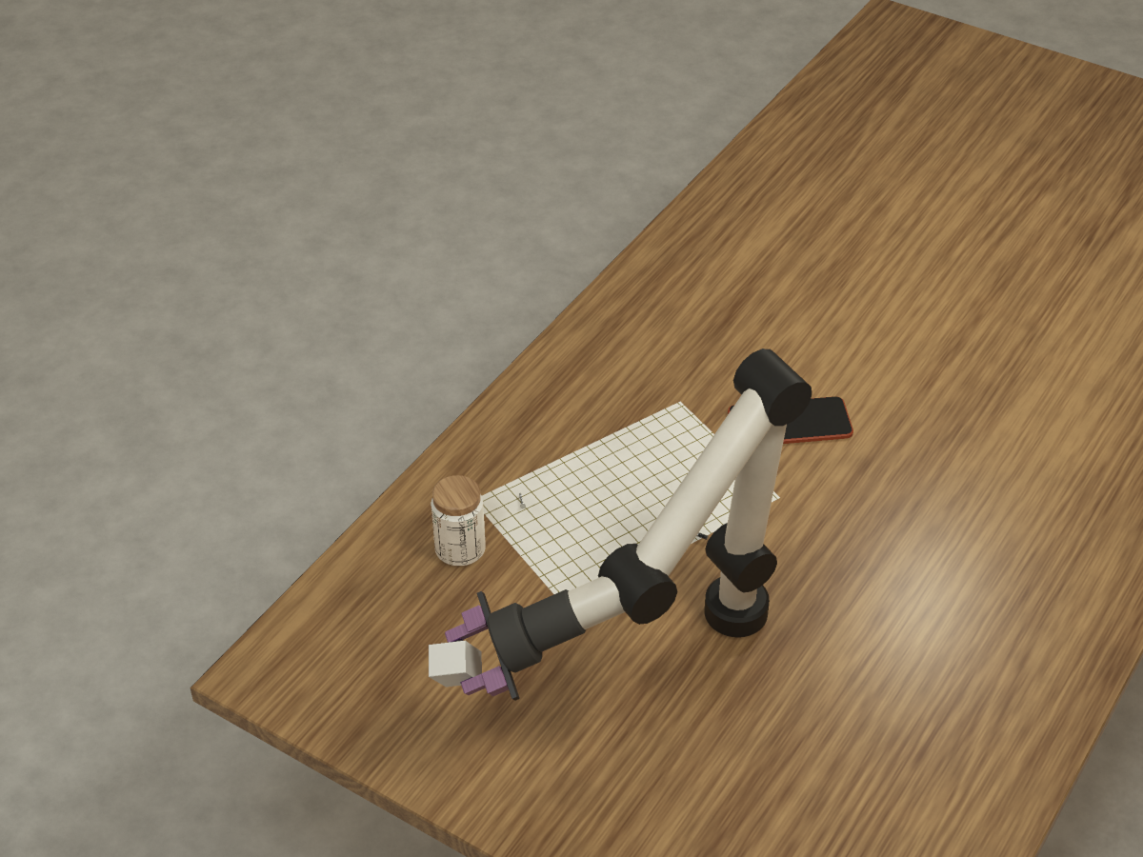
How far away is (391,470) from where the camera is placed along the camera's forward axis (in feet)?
10.581

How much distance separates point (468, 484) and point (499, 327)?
1.328 meters

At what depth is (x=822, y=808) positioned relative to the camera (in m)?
1.990

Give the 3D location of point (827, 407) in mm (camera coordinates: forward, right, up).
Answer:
(2437, 344, 29)

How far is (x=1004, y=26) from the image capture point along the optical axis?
167.96 inches

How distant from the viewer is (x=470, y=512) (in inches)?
86.00

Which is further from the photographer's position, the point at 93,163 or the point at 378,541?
the point at 93,163

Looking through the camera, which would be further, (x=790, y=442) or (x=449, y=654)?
(x=790, y=442)

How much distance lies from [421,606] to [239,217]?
5.770ft

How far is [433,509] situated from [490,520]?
124 mm

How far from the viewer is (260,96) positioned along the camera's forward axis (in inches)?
160.29

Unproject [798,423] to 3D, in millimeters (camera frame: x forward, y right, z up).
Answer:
(2415, 302, 7)

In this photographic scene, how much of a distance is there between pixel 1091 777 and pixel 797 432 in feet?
2.613

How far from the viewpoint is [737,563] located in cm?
208.1

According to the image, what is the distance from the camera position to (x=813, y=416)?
7.952 ft

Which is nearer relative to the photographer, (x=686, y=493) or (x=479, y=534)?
(x=686, y=493)

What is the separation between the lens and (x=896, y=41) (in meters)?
3.097
